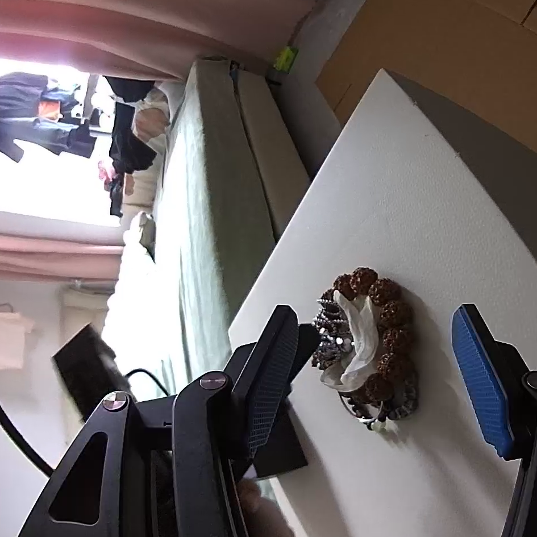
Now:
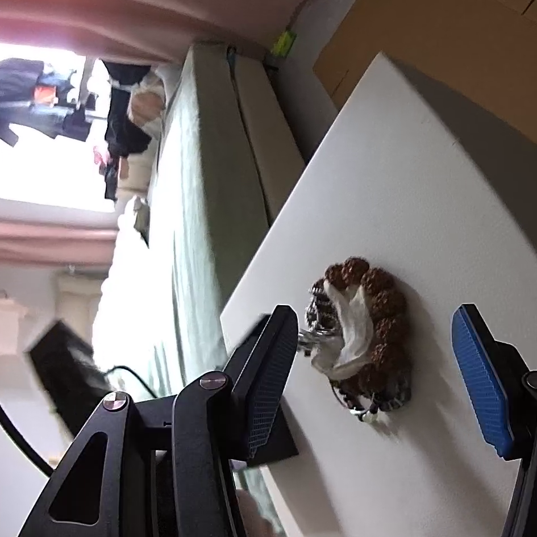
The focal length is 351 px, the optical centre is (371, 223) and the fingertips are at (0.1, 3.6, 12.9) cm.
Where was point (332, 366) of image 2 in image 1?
[341, 375]
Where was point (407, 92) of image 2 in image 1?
[410, 107]
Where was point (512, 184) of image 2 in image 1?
[512, 195]
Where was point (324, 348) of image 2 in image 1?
[337, 364]
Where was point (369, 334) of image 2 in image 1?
[376, 343]
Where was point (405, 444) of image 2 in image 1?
[413, 451]
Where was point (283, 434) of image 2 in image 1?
[293, 444]
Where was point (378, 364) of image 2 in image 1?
[385, 373]
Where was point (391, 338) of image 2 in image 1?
[398, 348]
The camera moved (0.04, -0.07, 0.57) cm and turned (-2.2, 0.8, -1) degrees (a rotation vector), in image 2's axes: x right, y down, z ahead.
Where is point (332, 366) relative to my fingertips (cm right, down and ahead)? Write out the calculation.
In image 1: (341, 375)
Lens distortion: too large to triangulate
Depth by eye: about 21.4 cm
Right of the camera: about -2.5 cm
Down from the camera: about 9.3 cm
Offset = (right, down, depth) - fingertips = (-2.5, 9.3, 21.4) - (0.1, 3.6, 12.9) = (-2.6, 5.7, 8.5) cm
Is that point where the fingertips would close? no
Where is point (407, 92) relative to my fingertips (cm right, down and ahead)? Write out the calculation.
In image 1: (410, 107)
Lens distortion: small
Corrected for the turn = (410, 107) rotated by (2.2, -0.8, 1) degrees = (408, 93)
Shift in x = 408 - 407 = 1 px, too small to triangulate
Depth by eye: about 22.1 cm
Right of the camera: about 2.4 cm
Down from the camera: about -8.7 cm
Offset = (right, down, depth) - fingertips = (2.4, -8.7, 22.1) - (0.1, 3.6, 12.9) = (2.3, -12.3, 9.2) cm
Is that point where the fingertips would close? no
